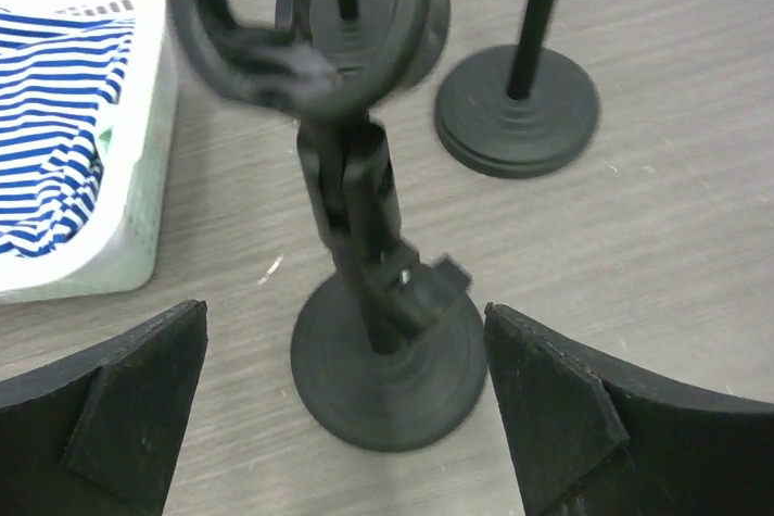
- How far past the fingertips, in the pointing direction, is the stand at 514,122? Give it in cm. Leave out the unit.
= 18.6
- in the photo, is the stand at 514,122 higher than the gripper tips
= yes
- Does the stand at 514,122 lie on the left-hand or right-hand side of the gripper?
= right
